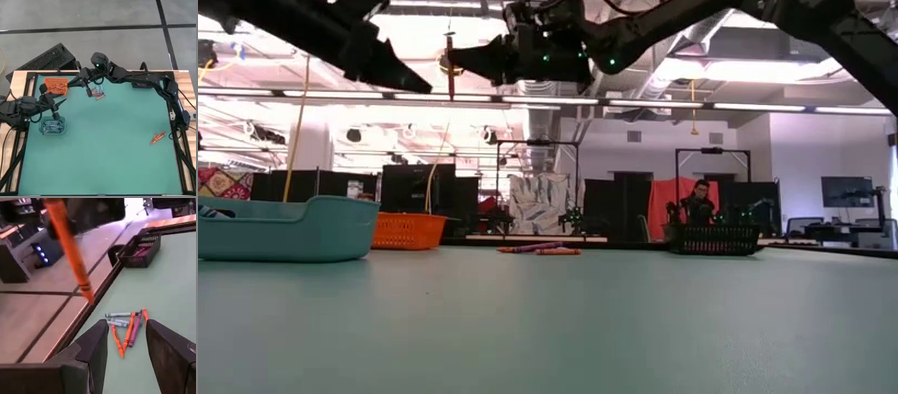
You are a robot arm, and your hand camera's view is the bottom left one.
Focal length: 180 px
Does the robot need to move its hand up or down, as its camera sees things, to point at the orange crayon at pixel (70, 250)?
up
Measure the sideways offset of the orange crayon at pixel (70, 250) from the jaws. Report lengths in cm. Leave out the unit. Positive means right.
-3.4
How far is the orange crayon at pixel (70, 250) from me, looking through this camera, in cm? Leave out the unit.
10.5
